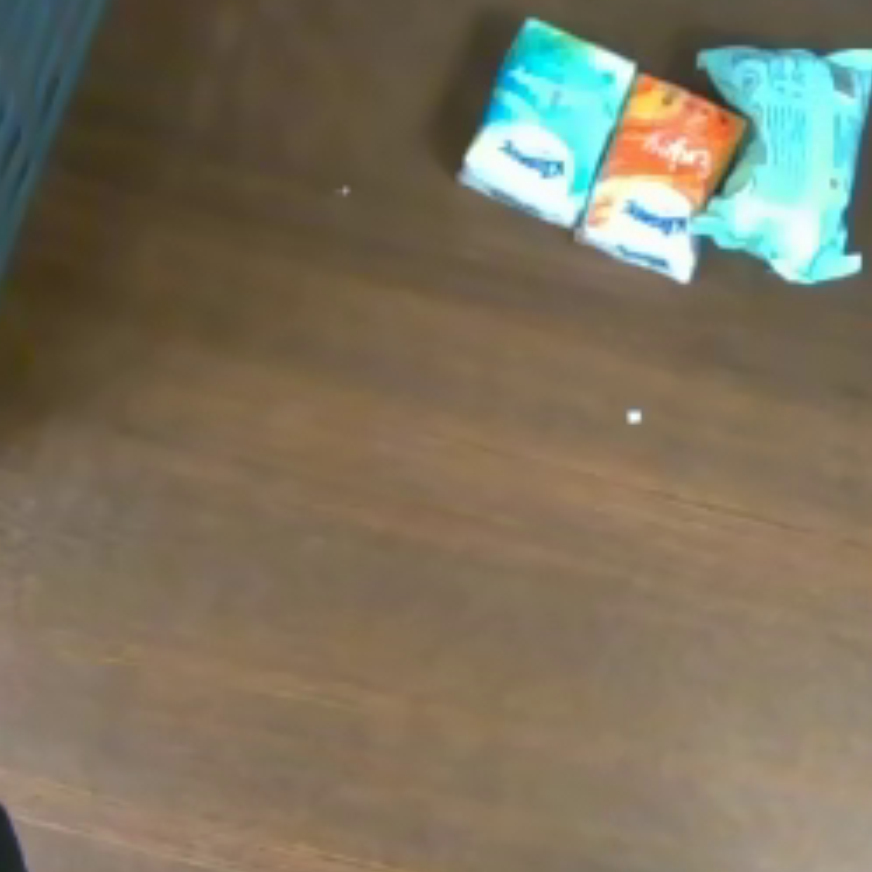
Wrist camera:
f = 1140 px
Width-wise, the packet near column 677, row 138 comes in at 4cm.
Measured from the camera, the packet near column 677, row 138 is 47cm away.
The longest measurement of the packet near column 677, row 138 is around 7cm.
